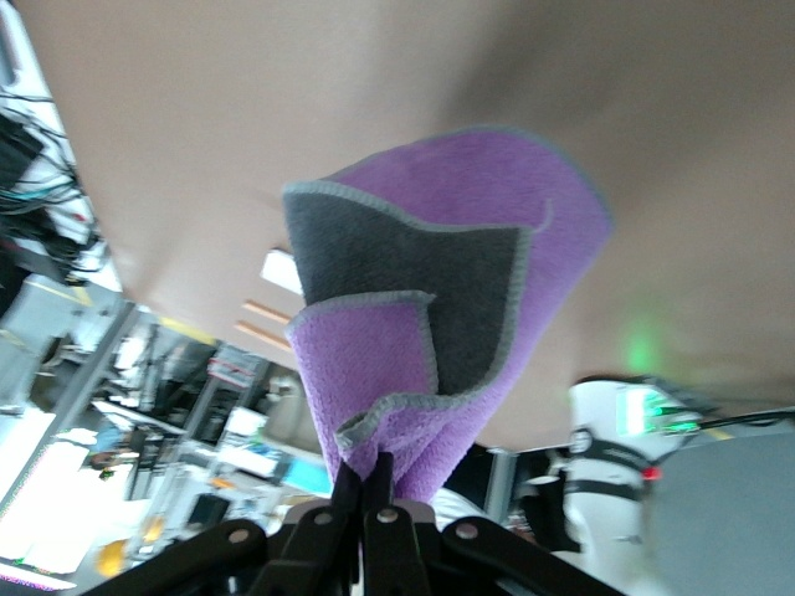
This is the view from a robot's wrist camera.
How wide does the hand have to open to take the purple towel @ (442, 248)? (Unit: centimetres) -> 11.3 cm, roughly.
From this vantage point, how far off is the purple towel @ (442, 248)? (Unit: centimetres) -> Approximately 18.4 cm.
